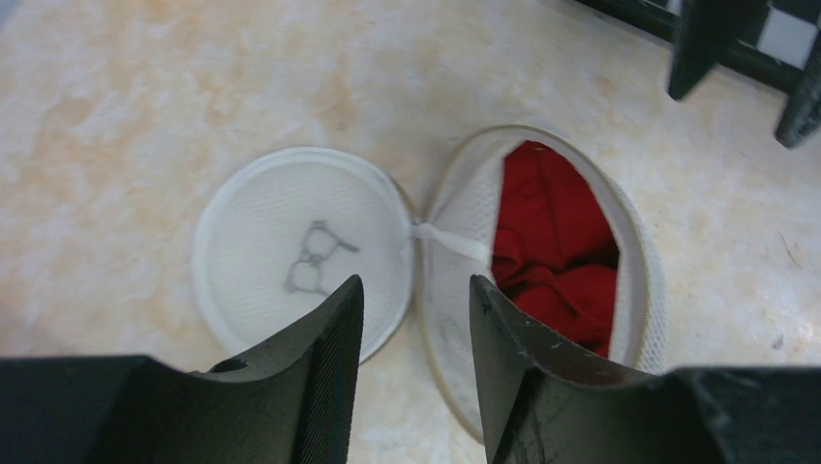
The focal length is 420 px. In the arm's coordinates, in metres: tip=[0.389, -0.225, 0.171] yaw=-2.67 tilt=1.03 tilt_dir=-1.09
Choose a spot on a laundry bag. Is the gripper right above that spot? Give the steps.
Laundry bag: at (448, 242)
Where the gripper would land: (419, 292)
Gap right in the image ≈ 0.017 m
Gap up in the image ≈ 0.029 m
Image right, in the arm's axes = (cos(yaw), sin(yaw)) = (cos(-2.67), sin(-2.67)) = (-0.891, -0.454)
Image up, in the arm's axes = (-sin(yaw), cos(yaw)) = (0.454, -0.891)
Move = gap right × image right + gap up × image up = 0.017 × (-0.891, -0.454) + 0.029 × (0.454, -0.891) = (-0.002, -0.034) m
Target = tip + move = (0.389, -0.225) + (-0.002, -0.034) = (0.387, -0.259) m
Length of the move = √((-0.002)² + (-0.034)²) = 0.034 m
Lined up (within 0.02 m)? 0.034 ≥ 0.02, so no
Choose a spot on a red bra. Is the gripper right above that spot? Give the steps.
Red bra: at (553, 232)
Where the gripper would land: (419, 292)
Gap right in the image ≈ 0.079 m
Gap up in the image ≈ 0.035 m
Image right, in the arm's axes = (cos(yaw), sin(yaw)) = (cos(-2.67), sin(-2.67)) = (-0.891, -0.454)
Image up, in the arm's axes = (-sin(yaw), cos(yaw)) = (0.454, -0.891)
Move = gap right × image right + gap up × image up = 0.079 × (-0.891, -0.454) + 0.035 × (0.454, -0.891) = (-0.054, -0.067) m
Target = tip + move = (0.389, -0.225) + (-0.054, -0.067) = (0.335, -0.292) m
Length of the move = √((-0.054)² + (-0.067)²) = 0.086 m
Lined up (within 0.02 m)? 0.086 ≥ 0.02, so no
